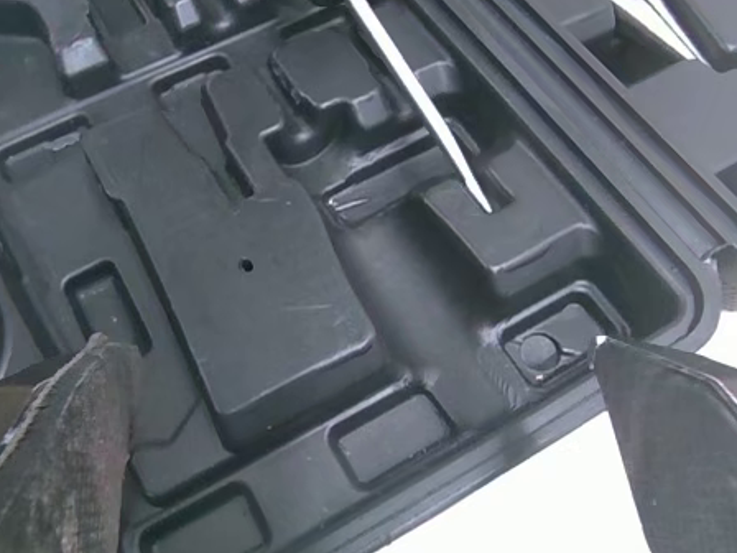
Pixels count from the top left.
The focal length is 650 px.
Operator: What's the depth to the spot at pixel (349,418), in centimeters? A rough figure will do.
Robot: About 14 cm.
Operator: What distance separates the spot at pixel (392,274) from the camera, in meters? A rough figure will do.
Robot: About 0.16 m.
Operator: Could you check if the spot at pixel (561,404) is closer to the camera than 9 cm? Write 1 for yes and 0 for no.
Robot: 0
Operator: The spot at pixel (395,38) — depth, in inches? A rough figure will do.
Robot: Maybe 7 in.
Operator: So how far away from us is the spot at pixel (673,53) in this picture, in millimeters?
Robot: 190 mm, roughly.
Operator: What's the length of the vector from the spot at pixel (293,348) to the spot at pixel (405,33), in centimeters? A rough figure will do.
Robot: Just about 10 cm.
